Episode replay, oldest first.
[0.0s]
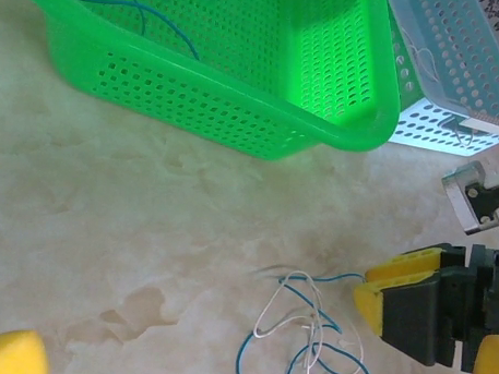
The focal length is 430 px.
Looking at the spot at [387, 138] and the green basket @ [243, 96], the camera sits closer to the green basket @ [243, 96].
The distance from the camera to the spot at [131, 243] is 26.9 centimeters.
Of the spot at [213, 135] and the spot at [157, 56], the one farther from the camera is the spot at [213, 135].
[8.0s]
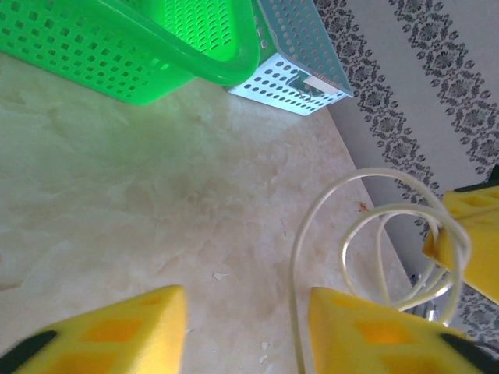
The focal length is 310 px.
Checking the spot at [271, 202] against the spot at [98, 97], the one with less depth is the spot at [98, 97].
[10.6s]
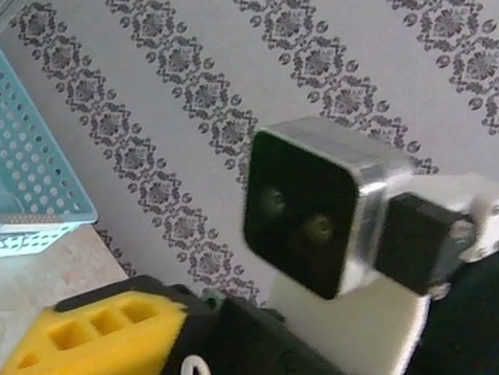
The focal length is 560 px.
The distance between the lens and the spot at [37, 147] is 58.5 centimeters.
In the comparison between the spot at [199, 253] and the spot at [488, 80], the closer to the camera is the spot at [488, 80].
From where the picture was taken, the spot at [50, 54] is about 78.6 centimeters away.
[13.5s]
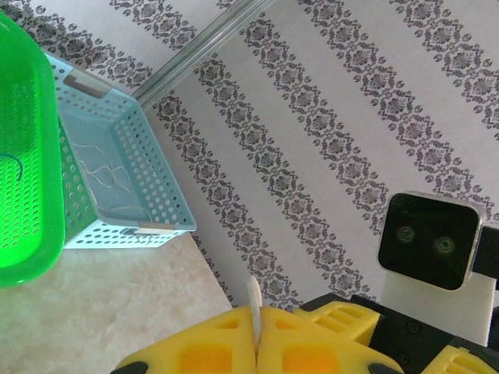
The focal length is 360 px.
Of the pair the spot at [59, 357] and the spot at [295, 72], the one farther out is the spot at [295, 72].
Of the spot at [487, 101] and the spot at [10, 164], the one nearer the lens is the spot at [10, 164].
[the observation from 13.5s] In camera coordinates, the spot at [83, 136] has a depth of 60.4 centimeters.
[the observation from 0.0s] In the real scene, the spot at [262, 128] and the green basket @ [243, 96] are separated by 5.9 centimeters, point to point.
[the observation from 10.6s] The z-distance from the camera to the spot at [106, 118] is 77.5 centimeters.
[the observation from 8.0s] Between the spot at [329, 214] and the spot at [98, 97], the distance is 33.0 centimeters.
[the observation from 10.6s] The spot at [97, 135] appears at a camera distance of 78.0 centimeters.
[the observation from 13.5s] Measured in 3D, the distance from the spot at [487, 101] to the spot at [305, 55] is 34.5 centimeters.
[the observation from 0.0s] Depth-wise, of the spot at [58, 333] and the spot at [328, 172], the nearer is the spot at [58, 333].
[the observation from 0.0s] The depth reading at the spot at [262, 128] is 29.1 centimeters.
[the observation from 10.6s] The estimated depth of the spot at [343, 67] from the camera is 69.4 centimeters.
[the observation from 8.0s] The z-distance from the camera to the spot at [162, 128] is 26.5 centimeters.
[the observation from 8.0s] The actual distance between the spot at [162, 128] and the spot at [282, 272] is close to 18.1 centimeters.
